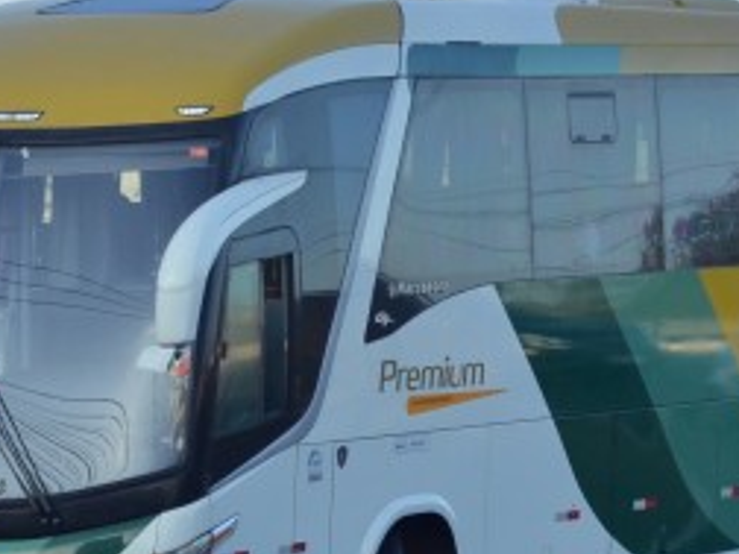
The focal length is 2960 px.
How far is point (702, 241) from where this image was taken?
17.2 metres

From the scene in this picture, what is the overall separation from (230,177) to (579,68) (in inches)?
137

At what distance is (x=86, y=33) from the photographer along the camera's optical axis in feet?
46.9

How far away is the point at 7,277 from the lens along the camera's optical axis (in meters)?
13.4

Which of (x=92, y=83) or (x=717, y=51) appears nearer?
(x=92, y=83)

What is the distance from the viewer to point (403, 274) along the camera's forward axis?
48.6 ft

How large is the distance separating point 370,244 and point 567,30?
2426 millimetres

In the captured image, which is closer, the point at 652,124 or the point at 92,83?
the point at 92,83

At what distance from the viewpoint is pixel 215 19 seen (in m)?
14.4

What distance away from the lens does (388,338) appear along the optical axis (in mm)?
14663

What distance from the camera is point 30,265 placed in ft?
43.9

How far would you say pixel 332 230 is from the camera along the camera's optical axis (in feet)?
46.9

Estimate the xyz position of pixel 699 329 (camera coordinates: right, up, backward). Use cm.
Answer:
(191, -31, -1714)

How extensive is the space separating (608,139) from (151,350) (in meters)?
4.21

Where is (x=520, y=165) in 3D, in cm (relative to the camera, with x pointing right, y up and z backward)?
(81, 59, -1580)

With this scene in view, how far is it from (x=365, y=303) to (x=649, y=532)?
300 cm

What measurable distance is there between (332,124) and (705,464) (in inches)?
155

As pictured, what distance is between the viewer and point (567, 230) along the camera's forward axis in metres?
16.1

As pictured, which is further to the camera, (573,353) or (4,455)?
(573,353)

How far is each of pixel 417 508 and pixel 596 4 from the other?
11.8ft

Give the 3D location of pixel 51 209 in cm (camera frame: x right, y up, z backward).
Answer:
(-145, 31, -1346)
